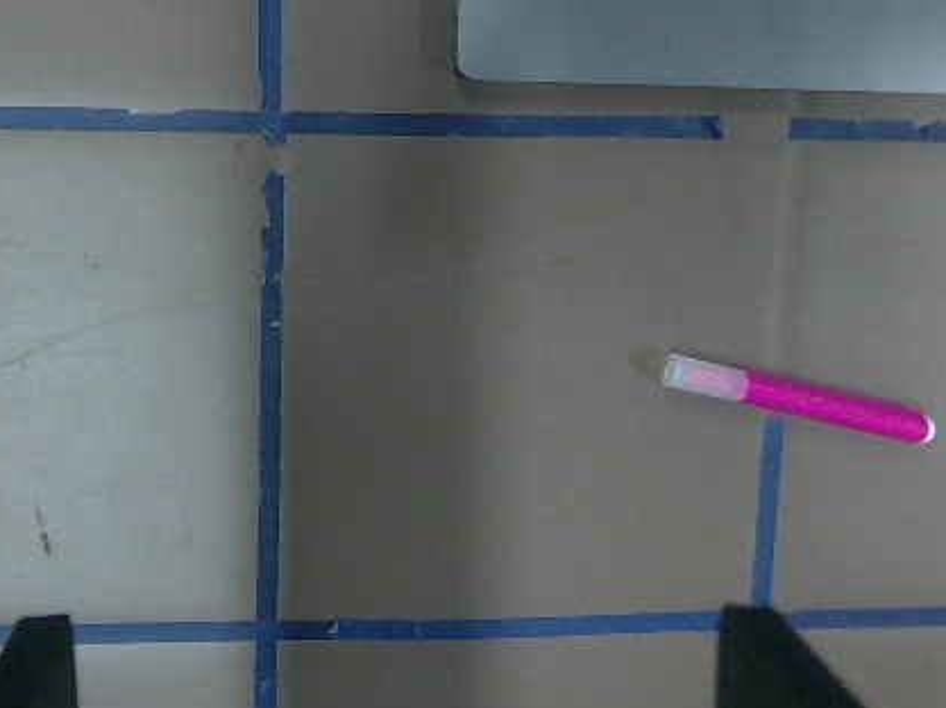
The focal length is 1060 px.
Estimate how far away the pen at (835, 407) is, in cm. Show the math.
True span: about 13.7 cm
Edge pixels: (663, 368), (933, 430)
Apparent span = sqrt((933 - 663)^2 + (430 - 368)^2) = 277 px
Distance from the camera = focal length * true span / apparent span = 1060 * 13.7 / 277 = 52.4 cm
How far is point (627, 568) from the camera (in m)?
0.521
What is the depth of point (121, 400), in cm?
48.9
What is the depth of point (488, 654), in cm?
52.5
